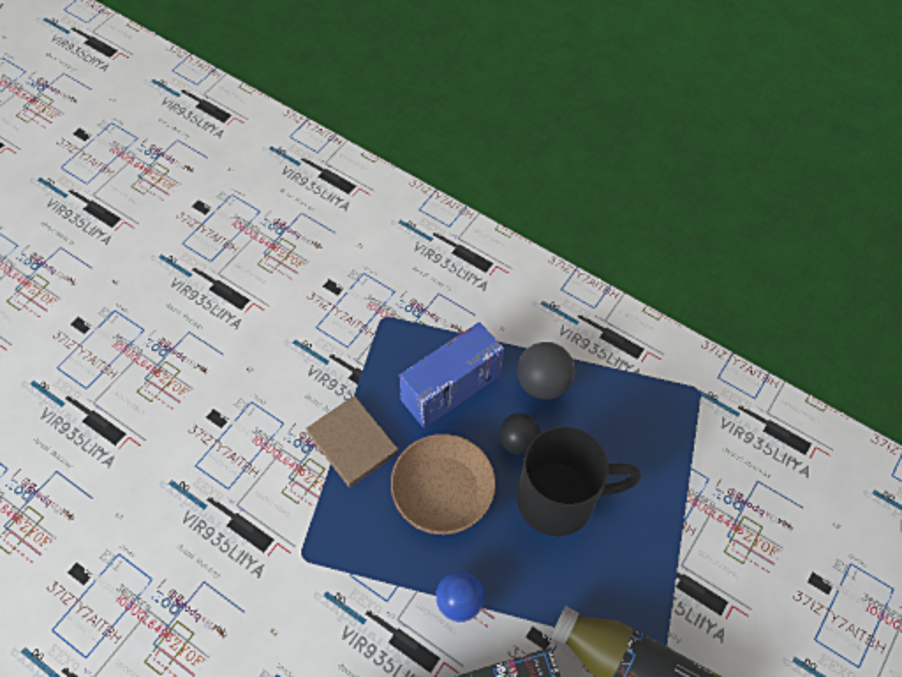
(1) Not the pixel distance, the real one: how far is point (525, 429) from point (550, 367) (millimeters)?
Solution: ~64 mm
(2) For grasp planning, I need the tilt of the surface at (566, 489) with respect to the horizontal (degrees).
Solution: ~0 degrees
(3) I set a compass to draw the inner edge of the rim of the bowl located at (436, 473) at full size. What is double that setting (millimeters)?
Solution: ~93 mm
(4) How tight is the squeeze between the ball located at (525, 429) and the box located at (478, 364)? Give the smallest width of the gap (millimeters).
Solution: ~47 mm
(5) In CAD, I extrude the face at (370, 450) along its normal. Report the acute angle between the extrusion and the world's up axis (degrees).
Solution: ~0 degrees
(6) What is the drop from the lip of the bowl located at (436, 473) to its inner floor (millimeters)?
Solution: ~20 mm
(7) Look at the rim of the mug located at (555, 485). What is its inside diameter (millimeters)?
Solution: ~70 mm
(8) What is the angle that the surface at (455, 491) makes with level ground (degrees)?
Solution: ~0 degrees
